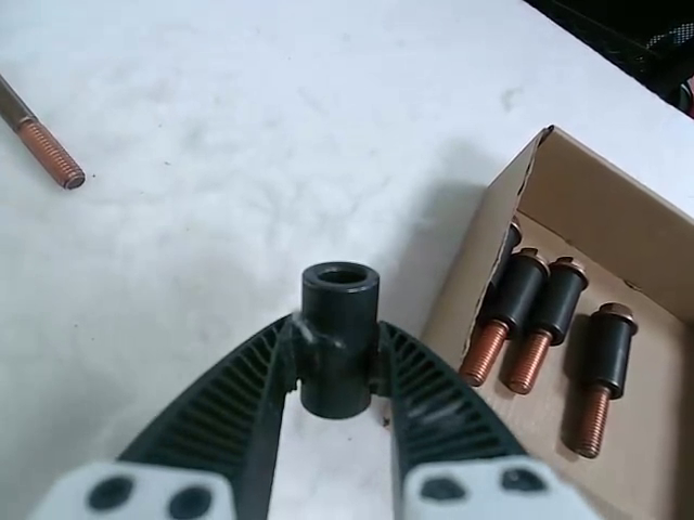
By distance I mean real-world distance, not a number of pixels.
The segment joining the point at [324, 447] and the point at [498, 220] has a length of 0.112 m.
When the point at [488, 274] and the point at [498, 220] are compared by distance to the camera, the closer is the point at [488, 274].
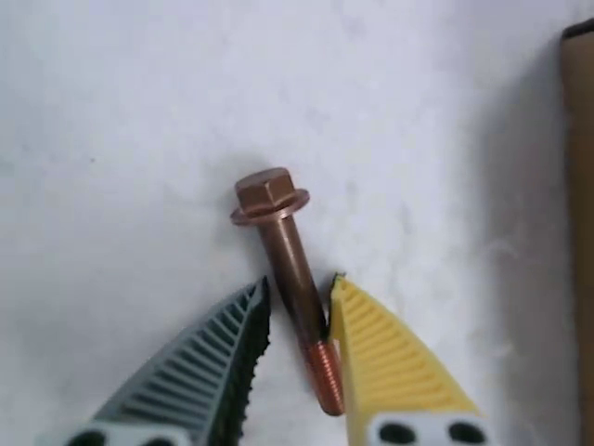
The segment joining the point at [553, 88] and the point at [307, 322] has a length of 0.096 m.
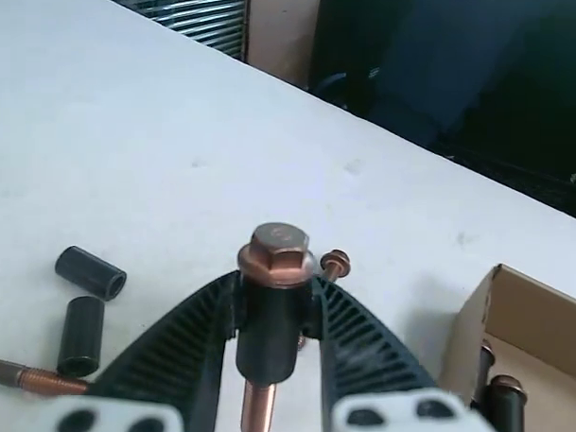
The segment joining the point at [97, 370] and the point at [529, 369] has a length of 0.231 m.
